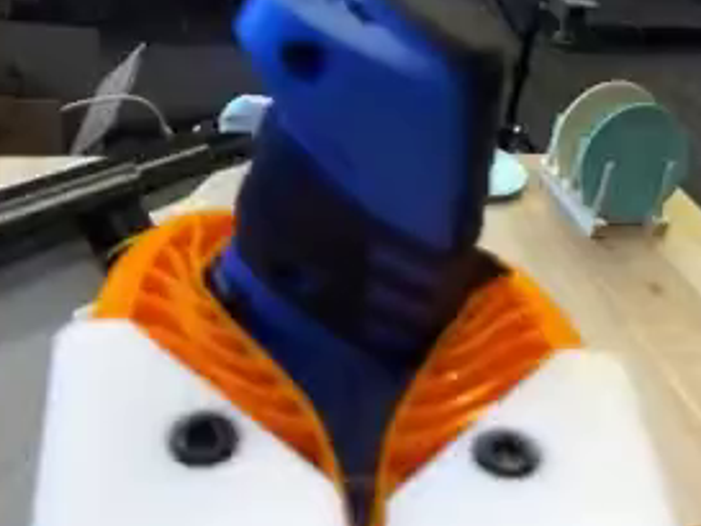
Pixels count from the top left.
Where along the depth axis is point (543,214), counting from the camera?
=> About 0.912 meters.
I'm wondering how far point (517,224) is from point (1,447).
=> About 0.683 meters.
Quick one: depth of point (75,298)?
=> About 0.269 meters.
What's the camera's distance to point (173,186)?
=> About 0.296 meters.
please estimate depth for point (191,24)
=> About 2.152 meters.
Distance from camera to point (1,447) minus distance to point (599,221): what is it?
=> About -0.626 meters.
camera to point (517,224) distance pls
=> About 0.887 meters.
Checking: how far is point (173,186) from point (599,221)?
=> About 0.657 meters.
